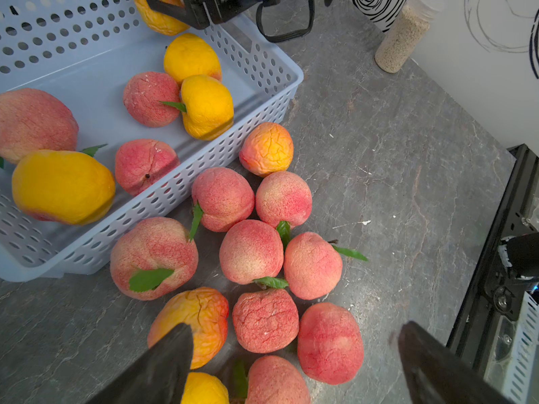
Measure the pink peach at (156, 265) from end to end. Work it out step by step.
True span ~ 6.6 cm
Opposite edges: (132, 229), (172, 290)
Apparent span = sqrt((172 - 132)**2 + (290 - 229)**2) = 73 px
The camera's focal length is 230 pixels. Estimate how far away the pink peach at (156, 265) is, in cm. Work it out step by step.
Distance from the camera = focal length * true span / apparent span = 230 * 6.6 / 73 = 20.8 cm
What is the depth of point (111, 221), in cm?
18.7
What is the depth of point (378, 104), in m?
0.453
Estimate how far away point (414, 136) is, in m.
0.449
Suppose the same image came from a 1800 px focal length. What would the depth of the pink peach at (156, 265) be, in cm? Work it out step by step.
Distance from the camera = focal length * true span / apparent span = 1800 * 6.6 / 73 = 162.7 cm
